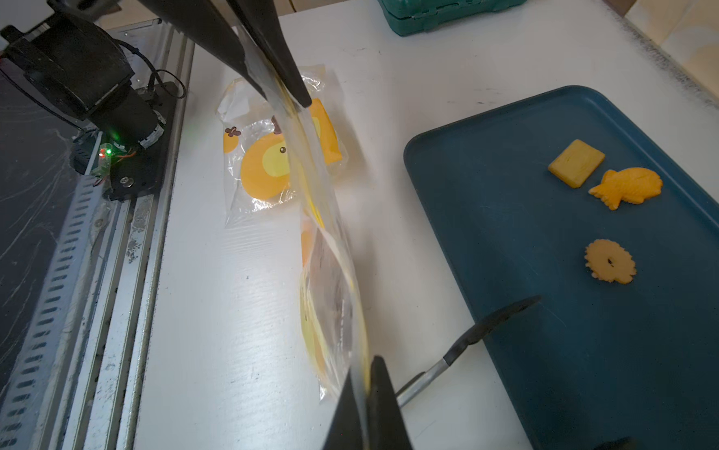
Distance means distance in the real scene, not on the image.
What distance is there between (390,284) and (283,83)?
0.197m

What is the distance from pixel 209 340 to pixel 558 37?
0.593 meters

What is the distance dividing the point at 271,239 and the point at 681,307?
394mm

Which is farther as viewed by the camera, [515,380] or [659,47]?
[659,47]

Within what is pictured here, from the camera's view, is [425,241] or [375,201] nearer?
[425,241]

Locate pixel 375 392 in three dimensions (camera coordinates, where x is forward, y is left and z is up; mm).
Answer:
(78, -5, -44)

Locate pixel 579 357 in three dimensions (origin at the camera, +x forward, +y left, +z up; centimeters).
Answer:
(23.0, -18.5, -10.4)

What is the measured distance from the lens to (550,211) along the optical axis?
0.933 feet

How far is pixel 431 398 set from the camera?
232 millimetres

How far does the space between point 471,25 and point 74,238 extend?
2.044 feet

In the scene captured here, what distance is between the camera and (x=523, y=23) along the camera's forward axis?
424 mm

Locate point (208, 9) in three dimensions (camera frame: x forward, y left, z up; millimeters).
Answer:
(124, 69, 92)

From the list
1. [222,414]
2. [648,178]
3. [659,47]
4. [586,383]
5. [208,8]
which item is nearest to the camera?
[208,8]

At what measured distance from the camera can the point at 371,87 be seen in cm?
39.6

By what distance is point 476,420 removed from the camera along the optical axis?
222 mm

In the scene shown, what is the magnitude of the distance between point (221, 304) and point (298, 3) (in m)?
0.585

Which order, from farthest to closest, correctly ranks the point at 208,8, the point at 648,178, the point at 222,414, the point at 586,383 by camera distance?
the point at 648,178
the point at 222,414
the point at 586,383
the point at 208,8

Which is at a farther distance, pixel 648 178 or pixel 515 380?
pixel 648 178

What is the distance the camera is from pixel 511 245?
27.4 cm

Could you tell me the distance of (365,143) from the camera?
35.4cm

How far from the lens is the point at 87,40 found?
11.37 inches

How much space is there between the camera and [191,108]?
0.421m

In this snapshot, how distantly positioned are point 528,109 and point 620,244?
0.179m
